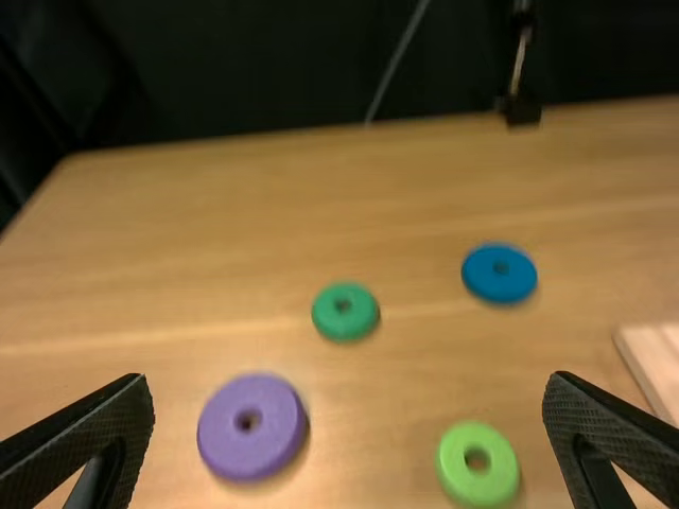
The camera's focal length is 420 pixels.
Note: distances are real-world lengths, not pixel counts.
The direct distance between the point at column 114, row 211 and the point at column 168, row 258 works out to 13.5 cm.
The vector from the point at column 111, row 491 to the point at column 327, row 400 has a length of 26.5 cm.
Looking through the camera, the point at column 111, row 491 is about 6.8 cm away.
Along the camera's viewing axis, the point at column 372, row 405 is 31.4 cm out.
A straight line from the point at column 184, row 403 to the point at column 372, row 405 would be 14.9 cm long.
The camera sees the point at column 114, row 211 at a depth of 52.2 cm.
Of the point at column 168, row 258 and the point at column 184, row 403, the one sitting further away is the point at column 168, row 258.
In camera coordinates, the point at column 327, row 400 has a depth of 32.0 cm.
